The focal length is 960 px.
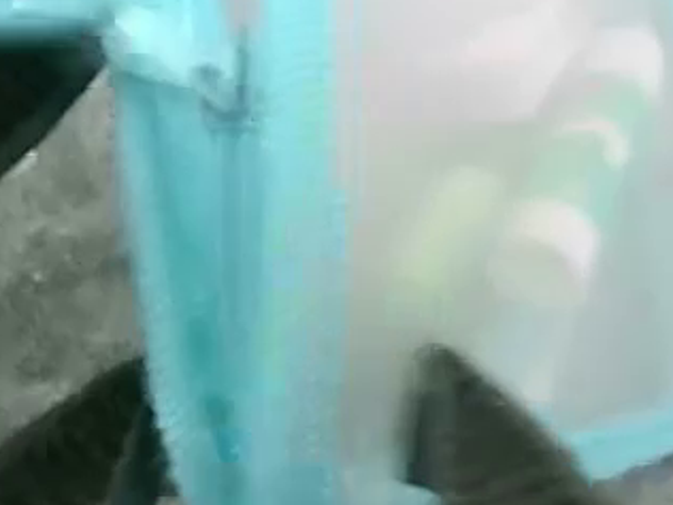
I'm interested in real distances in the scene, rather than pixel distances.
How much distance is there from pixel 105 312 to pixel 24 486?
12.9 cm

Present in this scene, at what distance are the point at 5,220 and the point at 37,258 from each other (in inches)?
0.45

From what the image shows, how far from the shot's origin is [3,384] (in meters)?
0.213

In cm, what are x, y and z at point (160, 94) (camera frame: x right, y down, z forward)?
(-2.1, -1.9, 11.3)

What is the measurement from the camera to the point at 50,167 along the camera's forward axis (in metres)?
0.220

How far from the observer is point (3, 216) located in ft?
0.708

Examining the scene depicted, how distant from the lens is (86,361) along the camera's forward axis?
0.219 meters

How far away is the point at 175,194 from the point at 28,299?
11.6cm

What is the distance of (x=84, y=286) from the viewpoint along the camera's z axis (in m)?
0.220

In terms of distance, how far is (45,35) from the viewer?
125 mm

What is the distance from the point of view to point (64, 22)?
0.123 m

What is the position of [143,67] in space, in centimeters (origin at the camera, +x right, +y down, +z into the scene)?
(-2.3, -2.2, 11.3)

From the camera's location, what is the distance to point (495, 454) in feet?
0.342

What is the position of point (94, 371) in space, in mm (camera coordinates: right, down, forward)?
(-55, 27, 219)

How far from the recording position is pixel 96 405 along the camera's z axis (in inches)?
4.42

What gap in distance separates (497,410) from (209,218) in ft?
0.131
